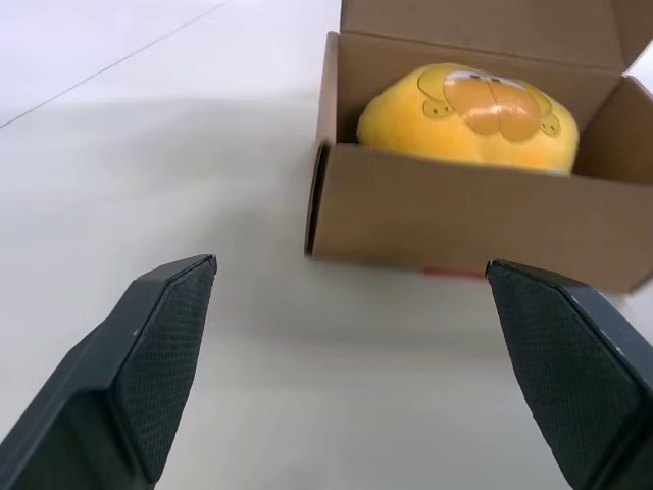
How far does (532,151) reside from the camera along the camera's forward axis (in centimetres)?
17.0

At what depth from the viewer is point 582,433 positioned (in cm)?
6.6

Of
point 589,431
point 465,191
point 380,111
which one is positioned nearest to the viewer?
point 589,431

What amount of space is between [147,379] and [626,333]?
0.251ft

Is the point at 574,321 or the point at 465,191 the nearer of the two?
the point at 574,321

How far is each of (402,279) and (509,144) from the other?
0.242ft

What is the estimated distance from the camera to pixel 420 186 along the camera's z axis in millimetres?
135

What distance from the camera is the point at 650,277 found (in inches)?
6.41

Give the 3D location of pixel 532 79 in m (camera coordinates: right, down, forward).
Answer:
(0.106, -0.087, 0.205)

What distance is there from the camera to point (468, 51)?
199mm

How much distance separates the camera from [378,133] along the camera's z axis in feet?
0.61

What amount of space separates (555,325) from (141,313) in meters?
0.07

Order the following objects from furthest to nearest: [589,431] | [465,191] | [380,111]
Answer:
[380,111]
[465,191]
[589,431]

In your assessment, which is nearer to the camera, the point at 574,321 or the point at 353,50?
the point at 574,321

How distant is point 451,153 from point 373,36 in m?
0.08

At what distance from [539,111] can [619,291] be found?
0.280 ft

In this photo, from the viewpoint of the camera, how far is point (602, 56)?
205mm

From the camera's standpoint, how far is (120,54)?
0.876 feet

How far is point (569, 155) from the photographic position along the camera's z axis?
18.2cm

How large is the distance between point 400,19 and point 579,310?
18.3cm

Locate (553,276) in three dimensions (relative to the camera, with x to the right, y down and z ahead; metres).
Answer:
(0.046, 0.006, 0.080)

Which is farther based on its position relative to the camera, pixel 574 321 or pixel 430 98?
pixel 430 98

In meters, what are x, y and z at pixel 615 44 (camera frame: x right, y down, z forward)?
(0.152, -0.107, 0.209)
